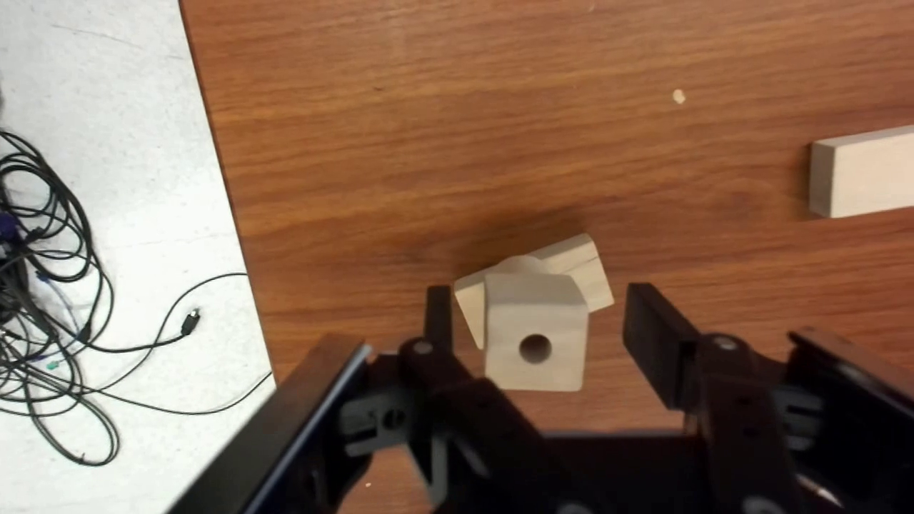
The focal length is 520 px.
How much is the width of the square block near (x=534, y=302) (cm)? 3.0 cm
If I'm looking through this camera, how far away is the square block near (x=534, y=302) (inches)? 6.1 in
